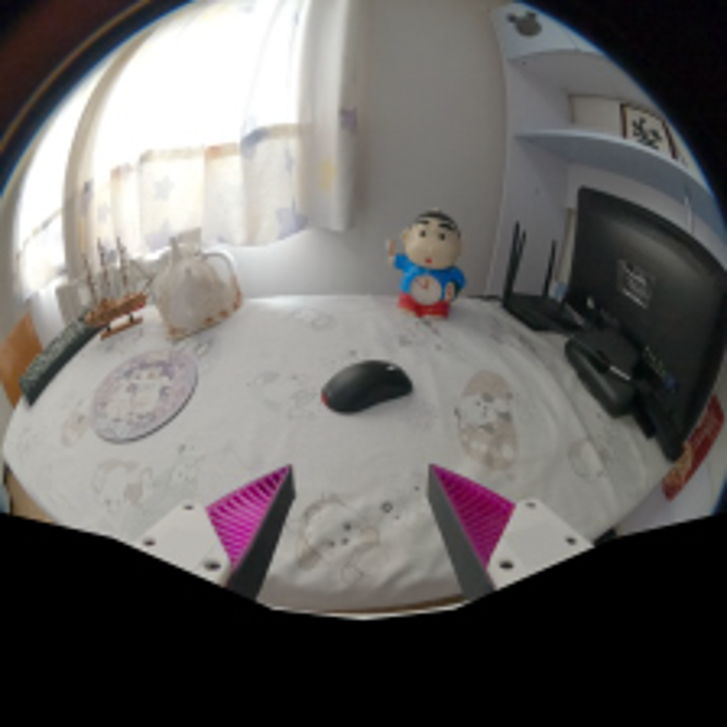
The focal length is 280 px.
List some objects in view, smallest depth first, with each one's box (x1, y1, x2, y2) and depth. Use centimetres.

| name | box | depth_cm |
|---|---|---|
| round patterned placemat | [91, 351, 198, 441] | 34.8 |
| black computer mouse | [321, 360, 412, 412] | 37.7 |
| cartoon boy figurine | [389, 211, 467, 318] | 53.7 |

